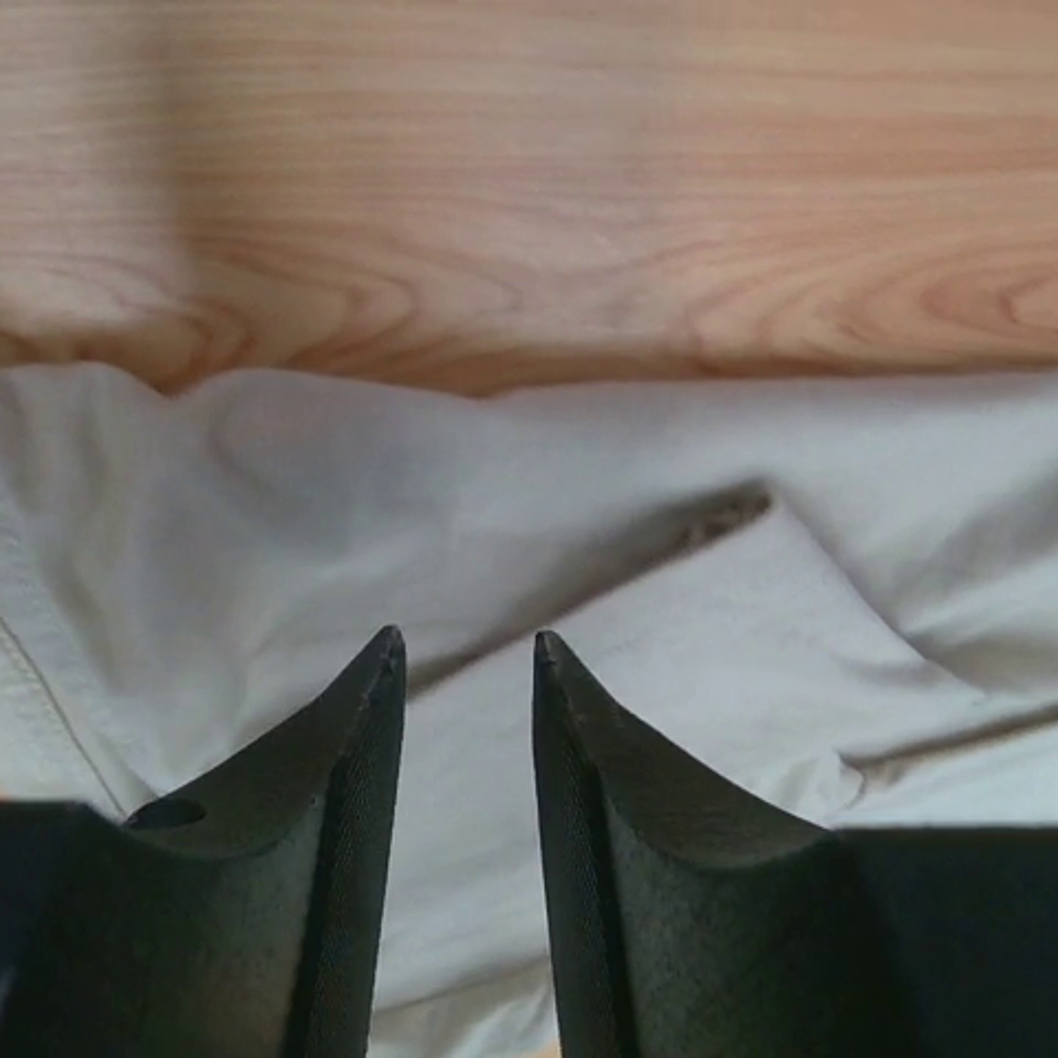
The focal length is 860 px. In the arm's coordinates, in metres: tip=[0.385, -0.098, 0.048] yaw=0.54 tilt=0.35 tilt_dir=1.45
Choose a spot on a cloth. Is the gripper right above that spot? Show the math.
Cloth: pixel (113, 574)
Going straight down, the gripper lands at: (437, 559)
Offset right in the image ≈ -0.059 m
Offset up in the image ≈ 0.010 m
Image right, in the arm's axes = (cos(yaw), sin(yaw)) = (cos(0.54), sin(0.54)) = (0.858, 0.514)
Image up, in the arm's axes = (-sin(yaw), cos(yaw)) = (-0.514, 0.858)
Move = offset right × image right + offset up × image up = -0.059 × (0.858, 0.514) + 0.010 × (-0.514, 0.858) = (-0.056, -0.022) m
New position = tip + move = (0.385, -0.098) + (-0.056, -0.022) = (0.329, -0.120) m
Length of the move = √((-0.056)² + (-0.022)²) = 0.060 m
Lined up (within 0.02 m)? 0.060 ≥ 0.02, so no
